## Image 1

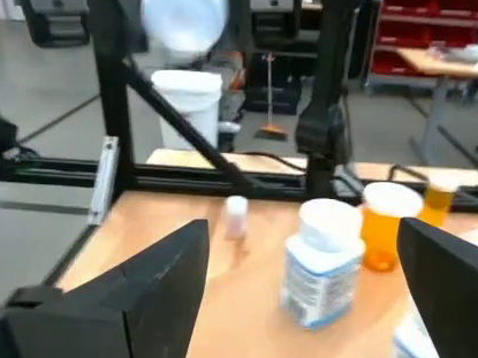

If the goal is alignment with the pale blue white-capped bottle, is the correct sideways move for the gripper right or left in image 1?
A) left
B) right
B) right
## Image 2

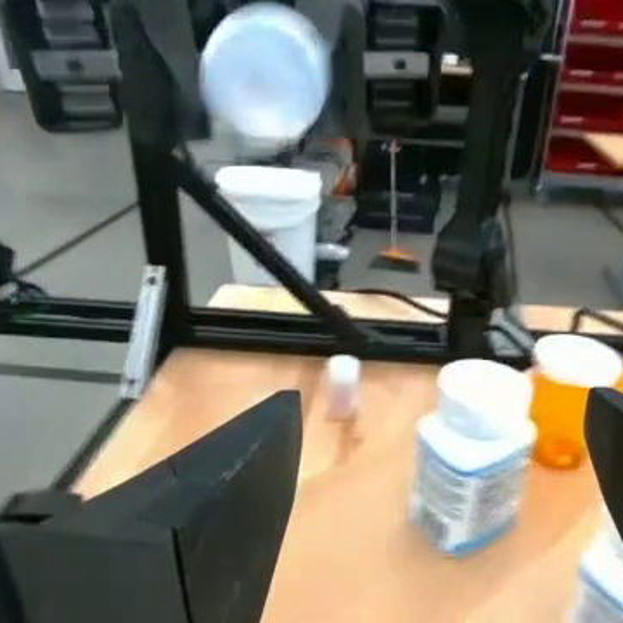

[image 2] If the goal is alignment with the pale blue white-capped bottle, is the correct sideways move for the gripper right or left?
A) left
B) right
B) right
